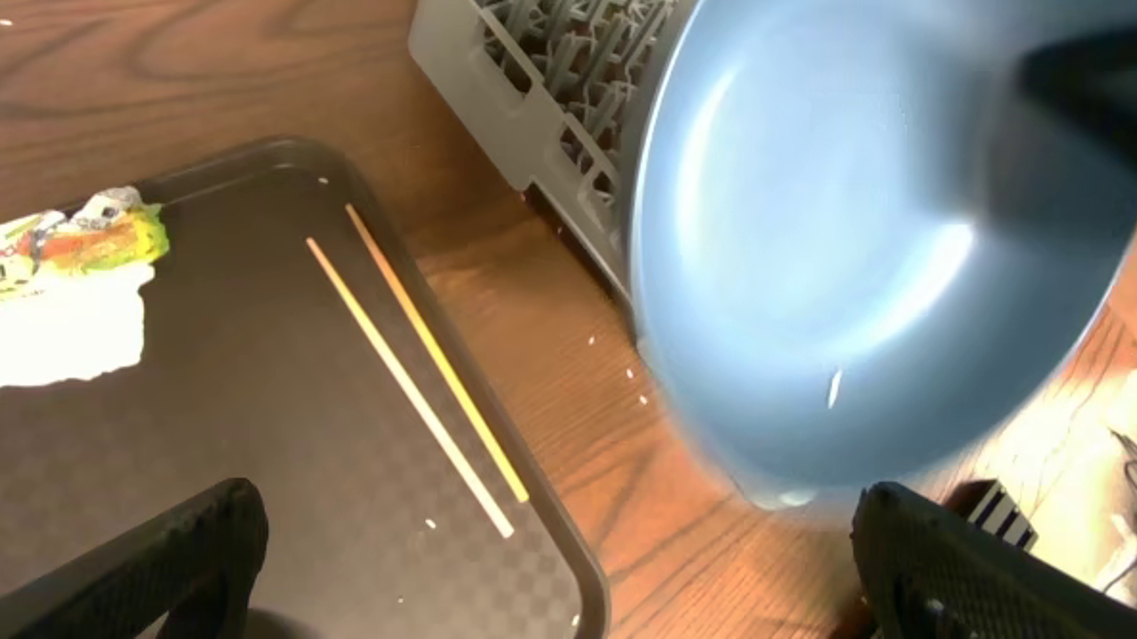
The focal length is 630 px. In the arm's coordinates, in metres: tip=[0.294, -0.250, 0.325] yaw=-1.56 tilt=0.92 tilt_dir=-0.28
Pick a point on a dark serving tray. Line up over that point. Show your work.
Dark serving tray: pixel (259, 398)
Going straight down, the gripper lands at: (370, 549)
Error right in the image ≈ -0.078 m
Error up in the image ≈ 0.086 m
Image right, in the arm's axes = (cos(yaw), sin(yaw)) = (cos(-1.56), sin(-1.56)) = (0.011, -1.000)
Image up, in the arm's axes = (-sin(yaw), cos(yaw)) = (1.000, 0.011)
Move = error right × image right + error up × image up = -0.078 × (0.011, -1.000) + 0.086 × (1.000, 0.011) = (0.085, 0.079) m
Goal = tip + move = (0.294, -0.250) + (0.085, 0.079) = (0.379, -0.171) m
Length of the move = √(0.085² + 0.079²) = 0.116 m
Lined up to begin with (within 0.02 m)? 0.116 ≥ 0.02, so no
